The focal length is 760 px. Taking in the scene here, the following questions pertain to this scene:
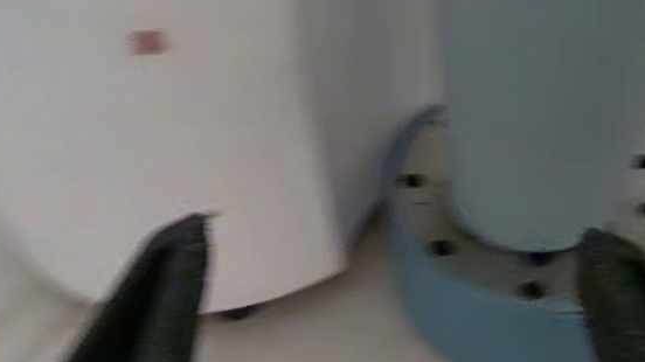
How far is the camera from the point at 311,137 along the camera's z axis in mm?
266

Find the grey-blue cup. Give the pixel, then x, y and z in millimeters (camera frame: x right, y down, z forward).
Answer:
[567, 41], at (62, -35, 201)

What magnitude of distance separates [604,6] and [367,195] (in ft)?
0.462

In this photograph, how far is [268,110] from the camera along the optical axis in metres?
0.253

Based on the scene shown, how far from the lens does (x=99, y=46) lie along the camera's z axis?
23.1 centimetres

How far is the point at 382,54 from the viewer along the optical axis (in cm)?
28.7

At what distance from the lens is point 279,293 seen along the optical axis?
0.301 meters

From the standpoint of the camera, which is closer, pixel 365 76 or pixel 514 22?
pixel 514 22

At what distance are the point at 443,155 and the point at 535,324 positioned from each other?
0.081 metres

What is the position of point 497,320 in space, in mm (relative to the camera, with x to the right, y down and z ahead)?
(59, 49, 260)

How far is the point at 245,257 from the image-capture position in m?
0.286

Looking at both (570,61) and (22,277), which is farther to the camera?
(22,277)

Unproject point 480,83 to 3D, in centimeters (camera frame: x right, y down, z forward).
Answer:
(4.5, -2.7, 22.3)

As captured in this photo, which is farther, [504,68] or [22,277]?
[22,277]

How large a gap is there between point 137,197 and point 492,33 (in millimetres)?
136

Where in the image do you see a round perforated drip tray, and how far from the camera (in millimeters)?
(508, 319), 257 millimeters

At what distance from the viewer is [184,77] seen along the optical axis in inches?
9.39

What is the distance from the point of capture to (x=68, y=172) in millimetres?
272

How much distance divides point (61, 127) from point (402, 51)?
12.9 cm
